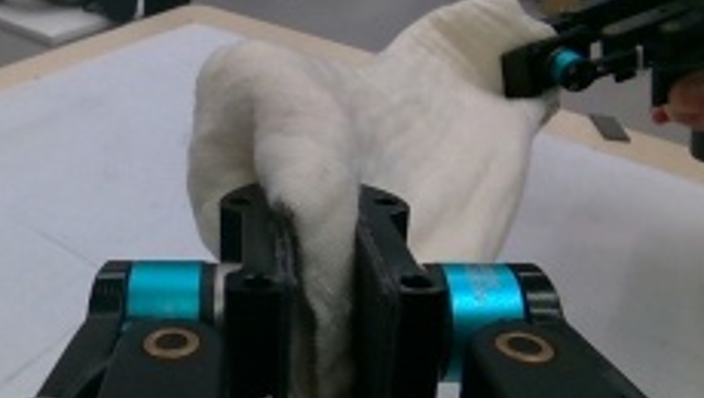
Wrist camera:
Q: I'd like the distance from the camera to the spot at (469, 65). Use centimeters.
A: 31.0cm
Q: I'd like the distance from the camera to the spot at (625, 7). Use centimeters.
A: 33.9cm
Q: I'd like the distance from the camera to the spot at (644, 280). Use centimeters.
A: 39.3cm
